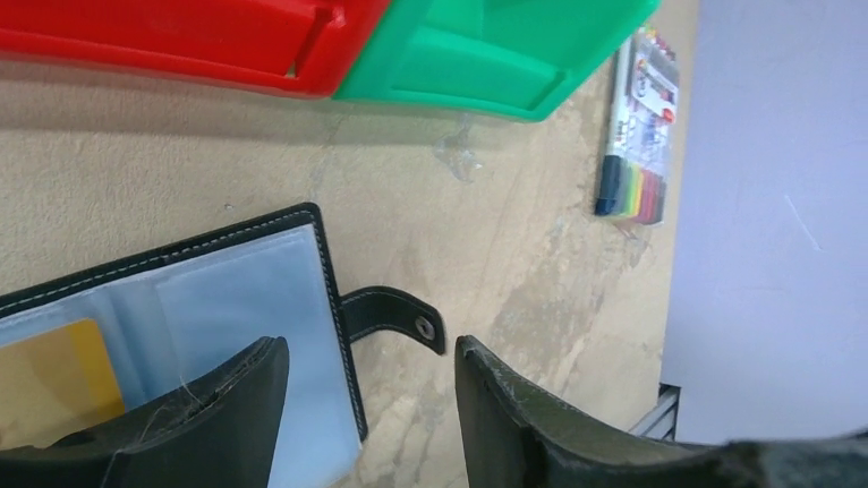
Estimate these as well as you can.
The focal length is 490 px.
Measured sideways from the fingers, the position of the card holder at <236, 285> is 4.1 cm left.
Depth-wise, along the approach, the card holder at <236, 285> lies in front of the fingers by 1.4 cm.
